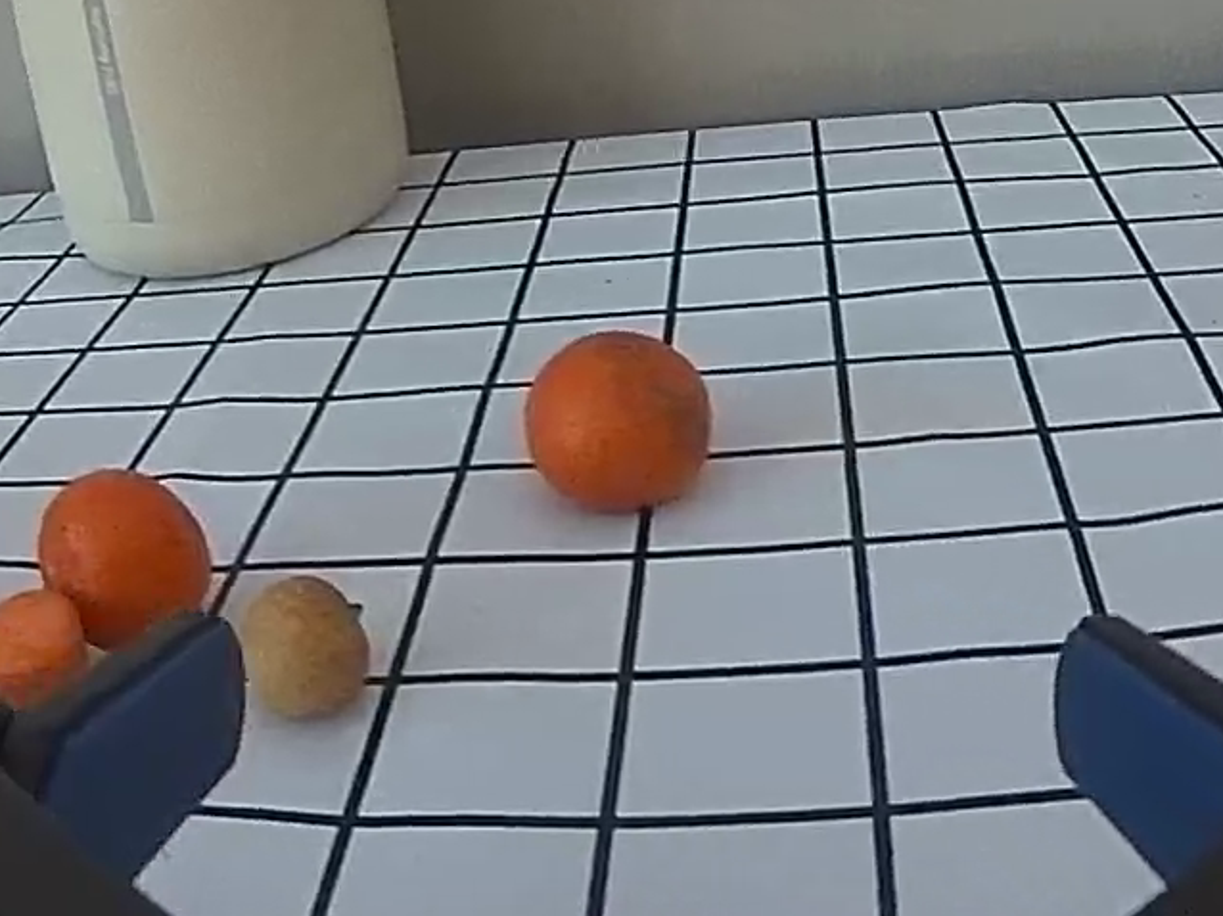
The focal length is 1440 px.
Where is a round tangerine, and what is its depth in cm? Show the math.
Position in the image: (620, 422)
Edge pixels: (522, 422), (712, 422)
Size in pixels = 712 − 522 = 190 px
True size ≈ 4.2 cm
Distance = focal length × true size / size in pixels = 1440 × 4.2 / 190 = 31.8 cm
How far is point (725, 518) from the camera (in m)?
0.315
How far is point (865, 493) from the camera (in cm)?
31.8
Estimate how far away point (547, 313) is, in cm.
42.1
